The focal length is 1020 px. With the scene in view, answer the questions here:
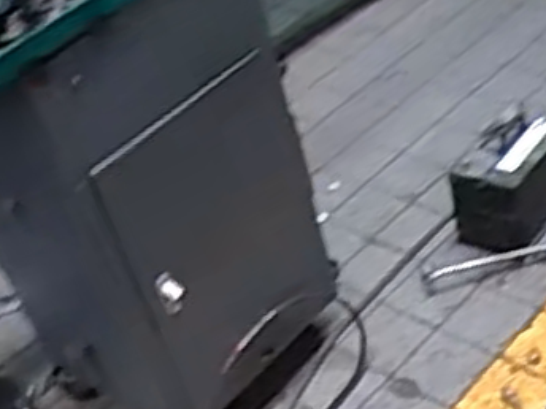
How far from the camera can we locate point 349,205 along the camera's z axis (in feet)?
8.096

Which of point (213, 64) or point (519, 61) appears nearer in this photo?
point (213, 64)

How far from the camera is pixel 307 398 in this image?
2016 millimetres

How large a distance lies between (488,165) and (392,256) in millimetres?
327

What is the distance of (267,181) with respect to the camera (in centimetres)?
174.1

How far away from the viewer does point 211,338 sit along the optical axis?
1.852 meters

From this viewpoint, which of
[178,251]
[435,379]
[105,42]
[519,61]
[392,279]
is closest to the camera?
[105,42]

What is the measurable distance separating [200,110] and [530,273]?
83.9 centimetres

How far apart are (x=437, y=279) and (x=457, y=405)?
338 millimetres

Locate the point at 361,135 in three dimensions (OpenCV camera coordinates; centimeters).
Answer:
(23.8, -18.6, 275.3)

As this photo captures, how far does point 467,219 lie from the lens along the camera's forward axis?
2187 mm

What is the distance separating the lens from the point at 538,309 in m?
2.011

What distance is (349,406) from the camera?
197.4 centimetres

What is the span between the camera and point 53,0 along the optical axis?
4.970 feet

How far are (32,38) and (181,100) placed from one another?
242 millimetres

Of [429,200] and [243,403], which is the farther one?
[429,200]

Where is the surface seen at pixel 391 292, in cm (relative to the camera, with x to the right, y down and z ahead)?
(25.3, 18.8, 216.3)

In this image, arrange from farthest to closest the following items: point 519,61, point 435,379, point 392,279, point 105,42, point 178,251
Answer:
point 519,61, point 392,279, point 435,379, point 178,251, point 105,42

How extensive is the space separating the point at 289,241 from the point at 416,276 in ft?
1.512

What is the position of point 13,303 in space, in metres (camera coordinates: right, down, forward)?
(-0.642, 0.248, 2.597)

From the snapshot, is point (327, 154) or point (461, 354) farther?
point (327, 154)

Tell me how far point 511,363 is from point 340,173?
85.1 centimetres

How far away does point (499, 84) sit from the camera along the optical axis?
2665 mm
